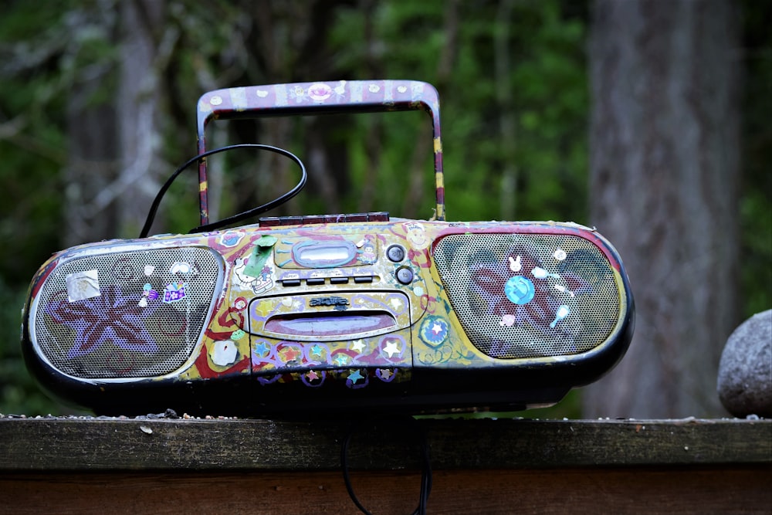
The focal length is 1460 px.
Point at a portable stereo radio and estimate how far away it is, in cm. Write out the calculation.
Position in the image: (328, 303)
Edges: (27, 307), (629, 293)
Size in pixels = sqrt((629 - 27)**2 + (307 - 293)**2) = 602 px
True size ~ 40.9 cm
Distance from the camera = focal length * true size / size in pixels = 1460 * 40.9 / 602 = 99.2 cm
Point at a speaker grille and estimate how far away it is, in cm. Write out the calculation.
Position in the image: (126, 312)
Edges: (35, 340), (218, 282)
Size in pixels = sqrt((218 - 35)**2 + (340 - 282)**2) = 192 px
True size ~ 13.1 cm
Distance from the camera = focal length * true size / size in pixels = 1460 * 13.1 / 192 = 99.6 cm
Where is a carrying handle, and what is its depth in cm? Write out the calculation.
Position in the image: (320, 106)
Edges: (198, 115), (438, 108)
Size in pixels = sqrt((438 - 198)**2 + (115 - 108)**2) = 240 px
True size ~ 18.5 cm
Distance from the camera = focal length * true size / size in pixels = 1460 * 18.5 / 240 = 112.5 cm
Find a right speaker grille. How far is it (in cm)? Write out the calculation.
Position in the image: (529, 293)
Edges: (438, 271), (617, 313)
Size in pixels = sqrt((617 - 438)**2 + (313 - 271)**2) = 184 px
True size ~ 12.6 cm
Distance from the camera = focal length * true size / size in pixels = 1460 * 12.6 / 184 = 100.0 cm
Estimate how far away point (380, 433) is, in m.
1.018
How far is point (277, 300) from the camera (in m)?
0.974
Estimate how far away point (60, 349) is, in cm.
99.3
